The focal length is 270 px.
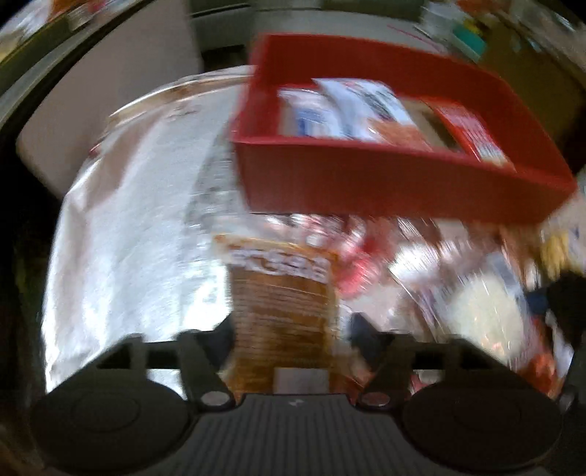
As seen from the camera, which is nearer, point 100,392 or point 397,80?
point 100,392

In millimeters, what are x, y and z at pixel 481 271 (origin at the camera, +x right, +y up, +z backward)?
(105, -10, -128)

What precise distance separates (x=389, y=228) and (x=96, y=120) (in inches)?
12.48

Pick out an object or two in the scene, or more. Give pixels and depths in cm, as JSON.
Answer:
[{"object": "brown packet", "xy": [282, 311], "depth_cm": 14.0}, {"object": "counter", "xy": [360, 25], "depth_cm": 102.1}]

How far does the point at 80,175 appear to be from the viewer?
177 mm

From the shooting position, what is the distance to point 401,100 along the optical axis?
257 mm

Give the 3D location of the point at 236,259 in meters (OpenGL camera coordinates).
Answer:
(-0.032, -0.002, -0.145)

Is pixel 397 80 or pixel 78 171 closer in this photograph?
pixel 78 171

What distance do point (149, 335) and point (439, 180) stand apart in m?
0.21

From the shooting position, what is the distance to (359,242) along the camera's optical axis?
181mm

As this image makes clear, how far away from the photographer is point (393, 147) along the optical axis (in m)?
0.13

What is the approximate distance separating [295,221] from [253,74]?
0.11m

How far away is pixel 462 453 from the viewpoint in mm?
35

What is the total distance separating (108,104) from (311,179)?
0.923 ft

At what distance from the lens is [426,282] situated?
17.0cm

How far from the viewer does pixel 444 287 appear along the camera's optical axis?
168 millimetres

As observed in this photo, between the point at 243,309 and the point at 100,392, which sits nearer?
the point at 100,392

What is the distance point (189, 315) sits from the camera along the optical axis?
0.525 ft
